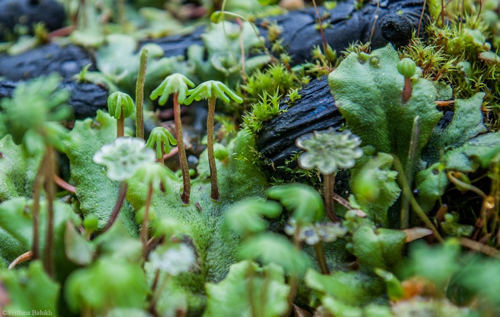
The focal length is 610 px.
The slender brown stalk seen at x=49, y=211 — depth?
0.109 m
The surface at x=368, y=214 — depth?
0.128 m
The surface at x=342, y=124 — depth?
0.138 m
